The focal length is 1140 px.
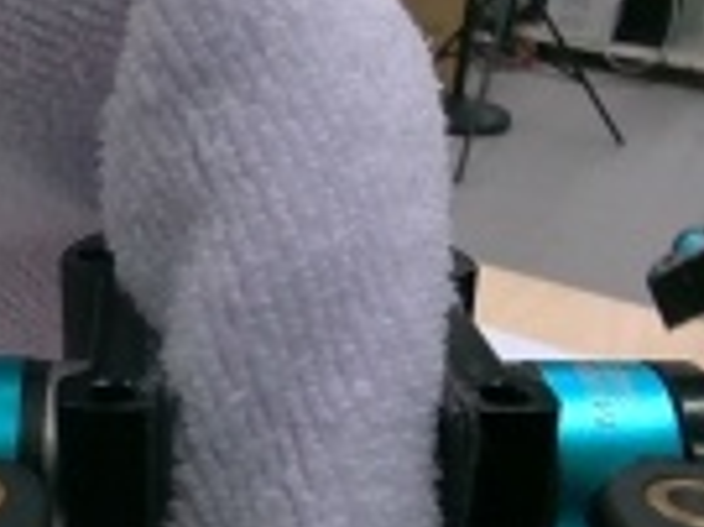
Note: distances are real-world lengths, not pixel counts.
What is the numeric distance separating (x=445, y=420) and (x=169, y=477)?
20 millimetres

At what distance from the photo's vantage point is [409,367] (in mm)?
83

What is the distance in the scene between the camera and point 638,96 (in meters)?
3.231

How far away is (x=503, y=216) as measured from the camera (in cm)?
235.3

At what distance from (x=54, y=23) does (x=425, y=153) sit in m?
0.030

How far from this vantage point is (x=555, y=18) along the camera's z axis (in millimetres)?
3404

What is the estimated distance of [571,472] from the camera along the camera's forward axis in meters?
0.085

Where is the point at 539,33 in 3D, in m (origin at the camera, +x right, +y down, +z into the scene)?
(0.513, -0.651, 3.357)

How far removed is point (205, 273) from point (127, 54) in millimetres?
18

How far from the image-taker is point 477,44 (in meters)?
3.061

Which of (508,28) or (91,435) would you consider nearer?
(91,435)

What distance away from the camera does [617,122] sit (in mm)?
3011

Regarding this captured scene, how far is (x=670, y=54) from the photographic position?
11.208 ft

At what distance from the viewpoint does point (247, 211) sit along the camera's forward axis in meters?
0.081

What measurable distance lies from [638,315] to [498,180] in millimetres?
2003

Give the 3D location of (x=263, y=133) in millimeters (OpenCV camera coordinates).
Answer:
(-7, -9, 82)

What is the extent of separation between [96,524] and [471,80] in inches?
117.93

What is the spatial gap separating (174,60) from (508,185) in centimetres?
246.7

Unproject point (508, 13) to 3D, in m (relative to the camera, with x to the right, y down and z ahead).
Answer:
(0.396, -0.661, 3.110)
